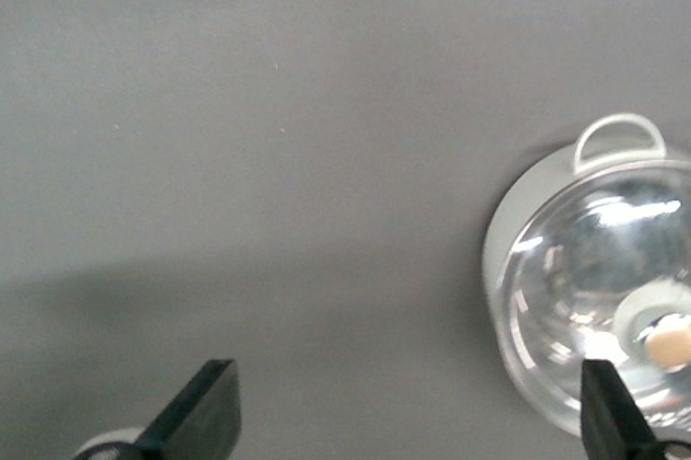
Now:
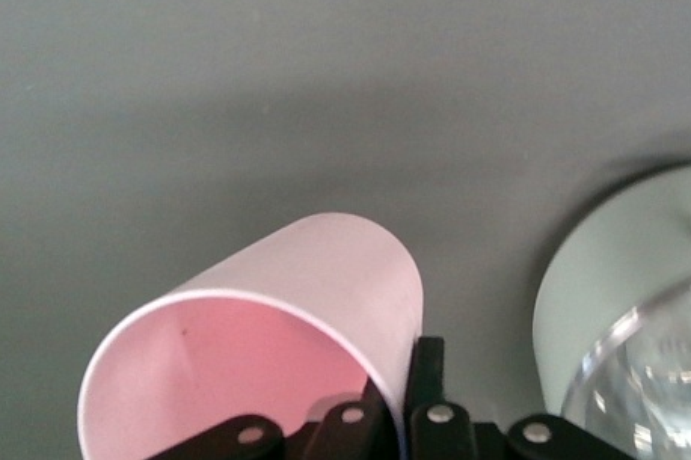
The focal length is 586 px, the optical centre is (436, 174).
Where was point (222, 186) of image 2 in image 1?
[254, 186]
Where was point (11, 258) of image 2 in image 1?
[96, 255]
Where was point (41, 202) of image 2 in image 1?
[122, 209]
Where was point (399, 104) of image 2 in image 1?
[377, 117]
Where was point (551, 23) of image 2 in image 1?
[473, 54]
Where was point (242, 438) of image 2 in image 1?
on the gripper
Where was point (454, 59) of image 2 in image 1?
[412, 83]
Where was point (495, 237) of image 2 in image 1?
[452, 211]
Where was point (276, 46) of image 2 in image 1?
[292, 82]
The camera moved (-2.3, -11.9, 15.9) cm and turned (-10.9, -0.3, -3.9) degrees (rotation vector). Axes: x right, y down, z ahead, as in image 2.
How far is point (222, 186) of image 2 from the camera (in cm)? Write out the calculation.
Same point in image 1: (254, 186)
Lens distortion: small
Corrected for the turn = (254, 186) rotated by (10.9, 0.3, 3.9) degrees = (258, 61)
Disparity in y = 61 - 186 = -125 px
Pixels from centre = 61 - 174 = -113 px
Depth = (focal length · move down - pixels from centre · move ahead) / disparity = (586 · (-11.9) - (-113) · 15.9) / (-125) = (-6973.4 - (-1796.7)) / (-125) = -5176.7 / (-125) = 41.4 cm
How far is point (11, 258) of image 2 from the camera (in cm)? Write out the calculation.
Same point in image 1: (96, 255)
Lens distortion: small
Corrected for the turn = (96, 255) rotated by (10.9, 0.3, 3.9) degrees = (101, 120)
Disparity in y = 120 - 258 = -138 px
Pixels from centre = 120 - 174 = -54 px
Depth = (focal length · move down - pixels from centre · move ahead) / disparity = (586 · (-11.9) - (-54) · 15.9) / (-138) = (-6973.4 - (-858.6)) / (-138) = -6114.8 / (-138) = 44.3 cm
